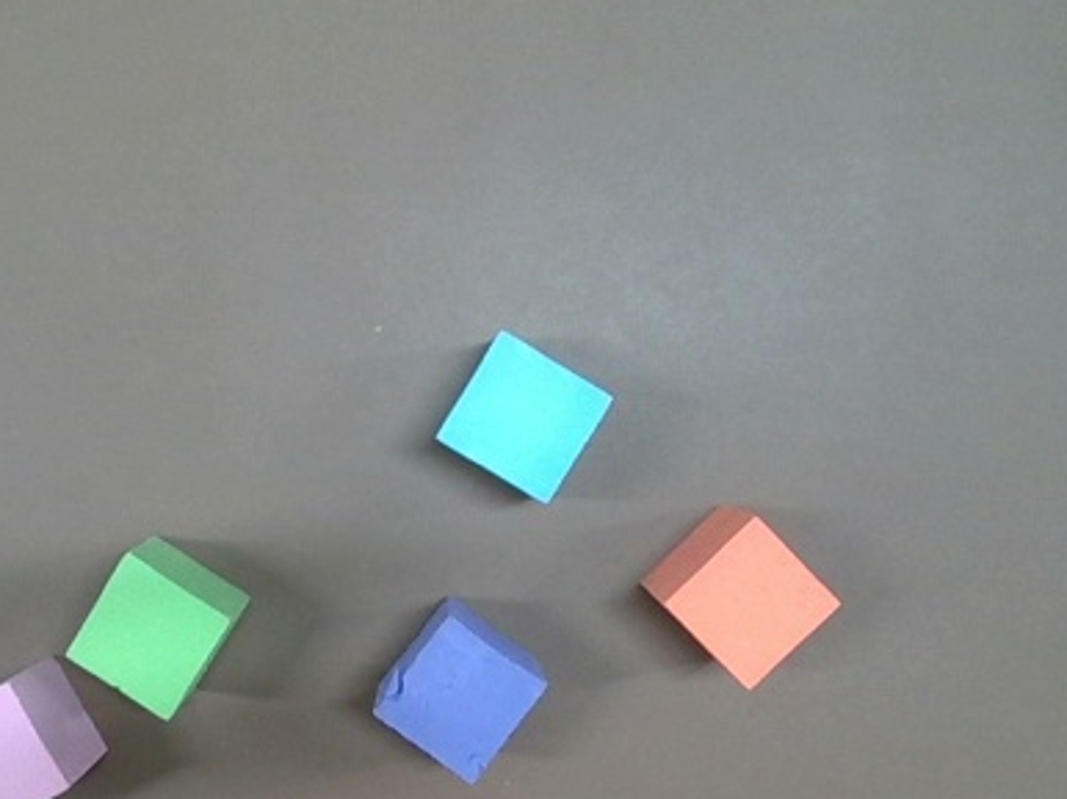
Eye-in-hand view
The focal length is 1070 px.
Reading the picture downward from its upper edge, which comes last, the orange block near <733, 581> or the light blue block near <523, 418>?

The orange block

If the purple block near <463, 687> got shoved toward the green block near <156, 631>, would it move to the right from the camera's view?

No

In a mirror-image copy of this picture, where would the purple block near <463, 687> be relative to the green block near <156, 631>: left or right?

Left

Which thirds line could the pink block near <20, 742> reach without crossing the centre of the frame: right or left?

Left

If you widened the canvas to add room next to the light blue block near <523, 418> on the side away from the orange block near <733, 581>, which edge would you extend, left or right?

Left

